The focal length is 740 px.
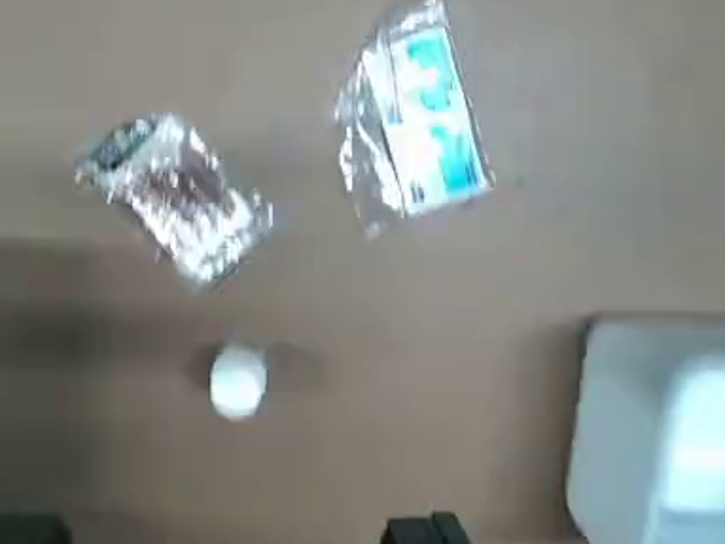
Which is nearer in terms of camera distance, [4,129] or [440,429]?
[4,129]

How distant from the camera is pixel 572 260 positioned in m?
0.483

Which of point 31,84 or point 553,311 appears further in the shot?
point 553,311

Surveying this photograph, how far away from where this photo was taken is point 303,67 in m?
0.445

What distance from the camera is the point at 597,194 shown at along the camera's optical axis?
47.7 cm

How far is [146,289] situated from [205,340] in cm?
5.0

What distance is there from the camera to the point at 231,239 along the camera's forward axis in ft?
1.502

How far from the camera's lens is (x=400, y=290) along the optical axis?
0.475m

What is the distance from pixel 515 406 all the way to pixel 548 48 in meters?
0.226

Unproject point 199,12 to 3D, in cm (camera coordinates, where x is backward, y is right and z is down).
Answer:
(-43.3, -9.7, -15.4)

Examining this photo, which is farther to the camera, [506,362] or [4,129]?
[506,362]

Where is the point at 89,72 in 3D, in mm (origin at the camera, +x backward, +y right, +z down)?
(-431, -165, -121)

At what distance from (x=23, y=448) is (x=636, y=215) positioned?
1.402 feet

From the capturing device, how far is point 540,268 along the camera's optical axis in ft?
1.581

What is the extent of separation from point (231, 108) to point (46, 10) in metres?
0.125

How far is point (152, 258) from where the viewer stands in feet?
1.491

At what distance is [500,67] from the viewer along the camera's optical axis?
45.8cm

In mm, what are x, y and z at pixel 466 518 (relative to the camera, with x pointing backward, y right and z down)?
(-506, 70, 169)

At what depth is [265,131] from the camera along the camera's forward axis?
1.473 ft

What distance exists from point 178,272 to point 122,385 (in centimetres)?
8.6

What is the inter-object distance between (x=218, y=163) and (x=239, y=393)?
142 millimetres
